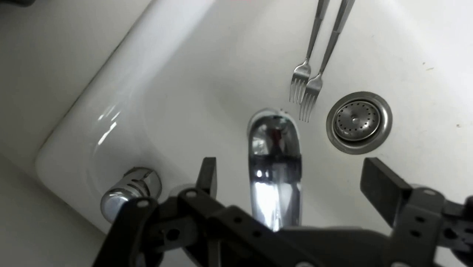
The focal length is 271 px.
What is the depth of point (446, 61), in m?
0.442
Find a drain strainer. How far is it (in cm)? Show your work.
Position in the image: (358, 122)
Opposite edges: (334, 120), (380, 120)
Size in pixels = 380 - 334 = 46 px
Physical size ≈ 8.1 cm
Depth = focal length × physical size / size in pixels = 271 × 8.1 / 46 = 47.7 cm
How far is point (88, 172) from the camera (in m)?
0.304
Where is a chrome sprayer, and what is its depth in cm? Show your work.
Position in the image: (131, 190)
Opposite edges: (100, 206), (159, 176)
Size in pixels = √((159 - 100)² + (206 - 176)²) = 66 px
Physical size ≈ 6.5 cm
Depth = focal length × physical size / size in pixels = 271 × 6.5 / 66 = 26.7 cm
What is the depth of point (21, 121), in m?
0.301
